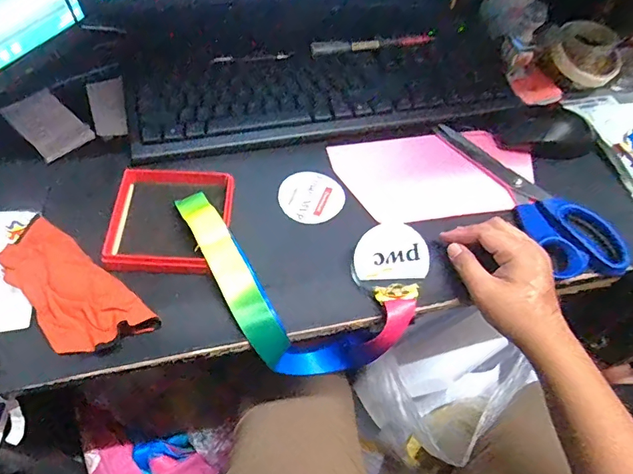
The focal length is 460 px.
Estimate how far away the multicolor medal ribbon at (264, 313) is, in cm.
41.8
